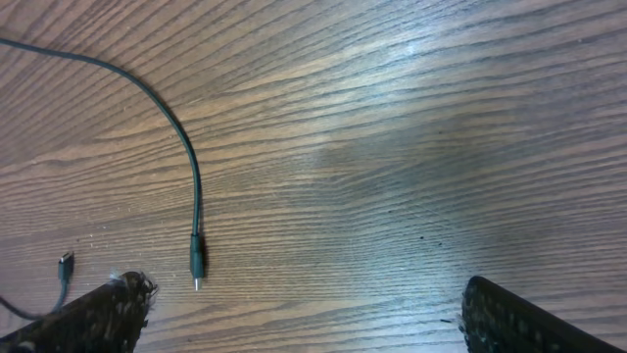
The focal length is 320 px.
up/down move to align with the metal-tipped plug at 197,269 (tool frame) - Down: 10.6 centimetres
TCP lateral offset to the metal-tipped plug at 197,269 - Left: 9.3 centimetres
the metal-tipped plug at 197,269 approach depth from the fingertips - 13.1 centimetres
